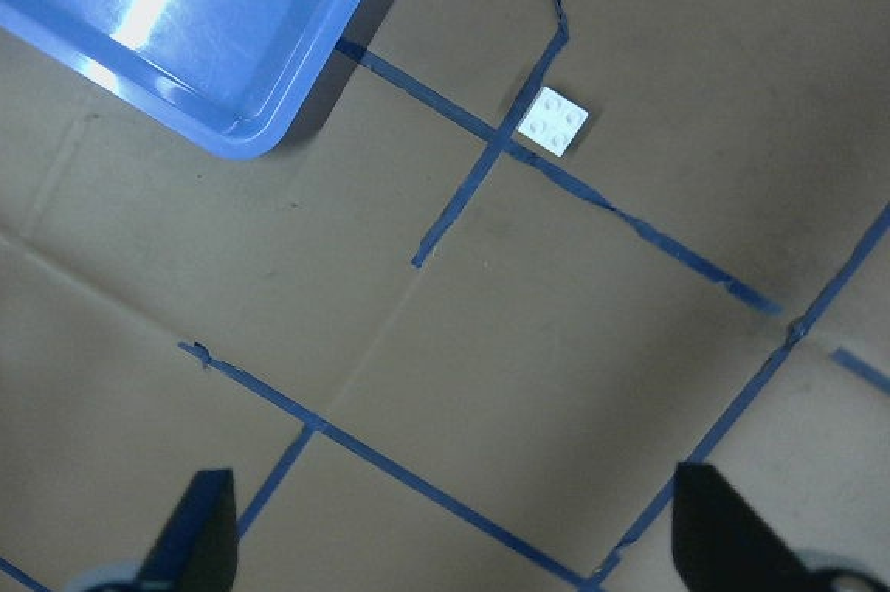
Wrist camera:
State the up/down offset of the white block from the gripper's pointing line in the tool frame. Give it in cm. Format: JSON Count down as positive.
Answer:
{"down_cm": -8.8}
Along the approach vector, what's the offset from the TCP to the white block? Give it in cm. Format: JSON
Answer:
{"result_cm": 30.1}
Looking at the image, how far left or right of the fingertips is the white block? Give it in cm. Format: JSON Positive means right.
Answer:
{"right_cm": 8.5}
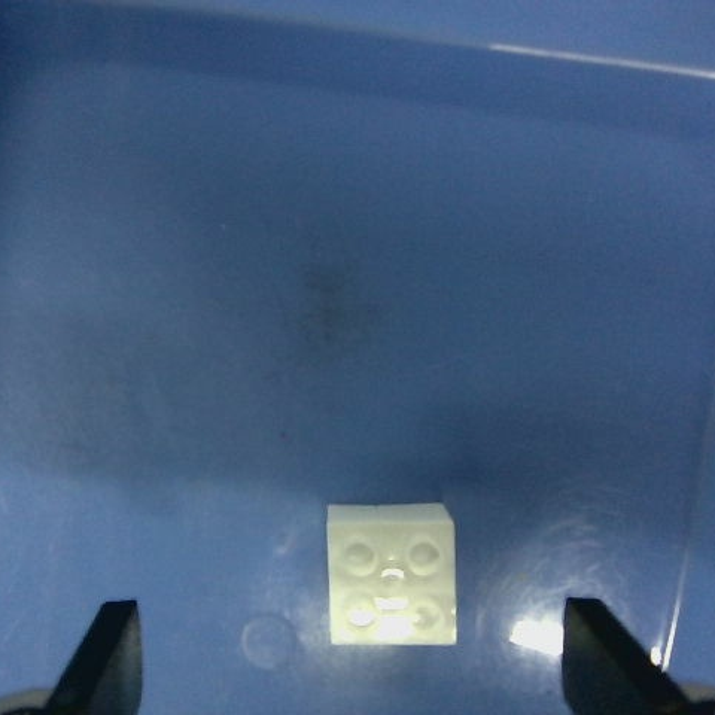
State the up/down offset of the white block from the gripper's pointing line in the tool frame. Give it in cm. Format: JSON Count down as positive.
Answer:
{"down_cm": -0.9}
Along the approach vector, what's the offset from the TCP to the white block? Give it in cm. Format: JSON
Answer:
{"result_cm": 1.2}
Looking at the image, how far left or right of the fingertips is the white block? Give it in cm. Format: JSON Use signs: + is right.
Answer:
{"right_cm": 1.0}
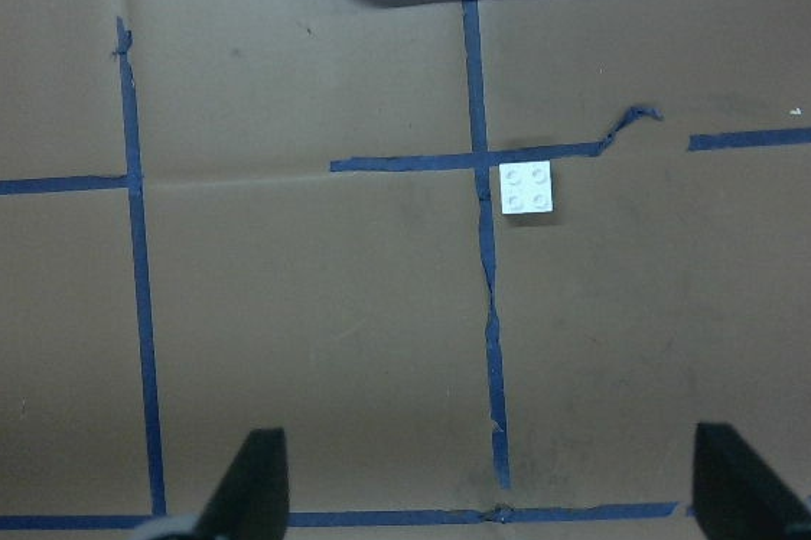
State the up/down offset of the white block from the gripper's pointing line in the tool frame. Give it in cm. Format: JSON Count down as positive.
Answer:
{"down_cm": -4.1}
Along the approach vector, what's the offset from the TCP to the white block? Give it in cm. Format: JSON
Answer:
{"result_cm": 27.2}
Looking at the image, how far left or right of the fingertips is the white block? Give it in cm. Format: JSON Use signs: + is right.
Answer:
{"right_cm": 4.3}
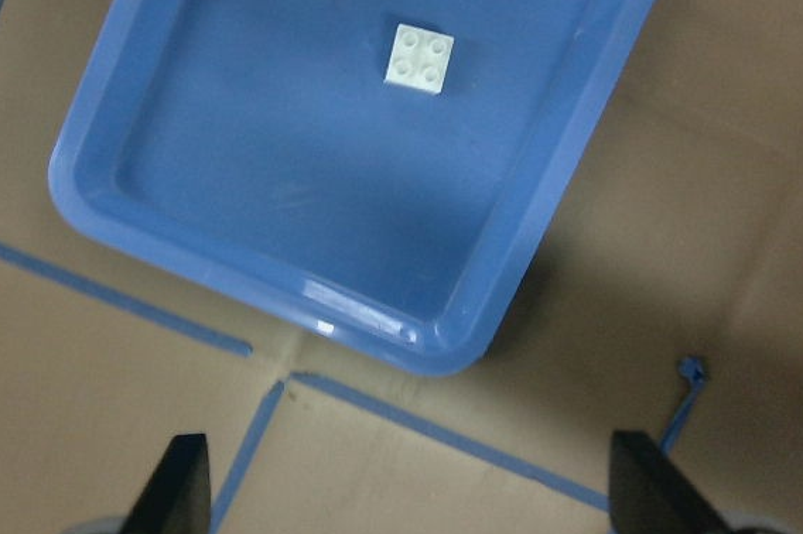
State the up/down offset of the white block from the gripper's pointing line in the tool frame. Give it in cm. Format: JSON Positive means down.
Answer:
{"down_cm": -11.4}
Along the approach vector, what's the offset from the TCP to the white block? Give it in cm. Format: JSON
Answer:
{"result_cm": 22.0}
Looking at the image, how far left or right of the fingertips is the white block? Give it in cm. Format: JSON Count right as positive.
Answer:
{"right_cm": 1.8}
